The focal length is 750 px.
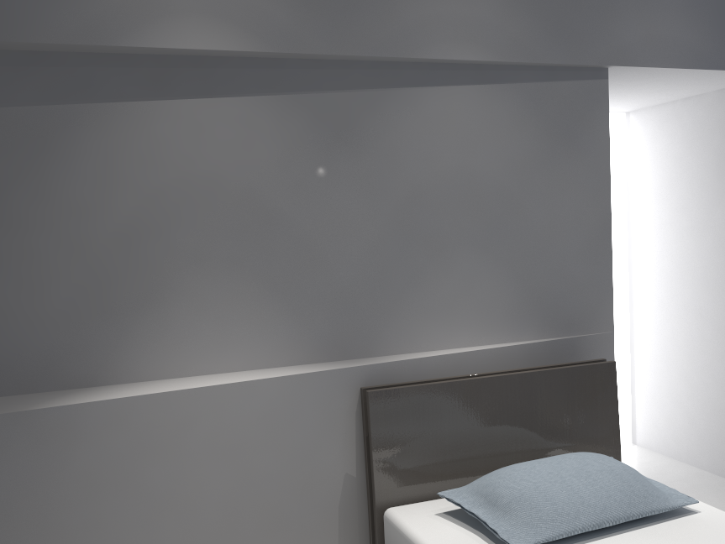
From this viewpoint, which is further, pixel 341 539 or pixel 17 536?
pixel 341 539

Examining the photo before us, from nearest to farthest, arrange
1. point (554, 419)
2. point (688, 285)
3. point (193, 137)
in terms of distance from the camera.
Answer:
point (193, 137), point (554, 419), point (688, 285)

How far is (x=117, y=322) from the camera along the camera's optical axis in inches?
98.2

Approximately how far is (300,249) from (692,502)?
1553 mm

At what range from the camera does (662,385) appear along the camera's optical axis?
4.28 meters

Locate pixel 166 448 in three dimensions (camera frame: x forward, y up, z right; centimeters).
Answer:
(235, -56, -62)

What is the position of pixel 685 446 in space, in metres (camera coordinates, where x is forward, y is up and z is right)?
(4.13, -0.97, 1.79)

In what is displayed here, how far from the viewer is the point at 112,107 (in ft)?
8.10

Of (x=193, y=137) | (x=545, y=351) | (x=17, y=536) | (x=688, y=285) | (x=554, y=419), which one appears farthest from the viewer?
(x=688, y=285)

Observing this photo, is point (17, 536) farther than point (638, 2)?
No

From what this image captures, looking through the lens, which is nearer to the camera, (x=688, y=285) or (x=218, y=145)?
(x=218, y=145)

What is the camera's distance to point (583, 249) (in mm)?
3093

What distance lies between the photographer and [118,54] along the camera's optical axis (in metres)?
2.47

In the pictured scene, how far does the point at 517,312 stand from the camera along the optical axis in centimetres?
300

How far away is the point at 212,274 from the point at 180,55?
75 cm

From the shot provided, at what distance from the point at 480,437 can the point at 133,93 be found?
170 centimetres

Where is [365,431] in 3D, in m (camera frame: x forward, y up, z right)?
(2.63, -0.56, 0.01)

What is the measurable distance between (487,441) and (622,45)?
5.58ft

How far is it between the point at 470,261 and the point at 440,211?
0.24 m

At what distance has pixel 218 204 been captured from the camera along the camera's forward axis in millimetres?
2592

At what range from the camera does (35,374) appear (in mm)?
2416

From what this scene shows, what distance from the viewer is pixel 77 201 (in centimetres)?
244

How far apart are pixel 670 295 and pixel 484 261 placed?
69.3 inches
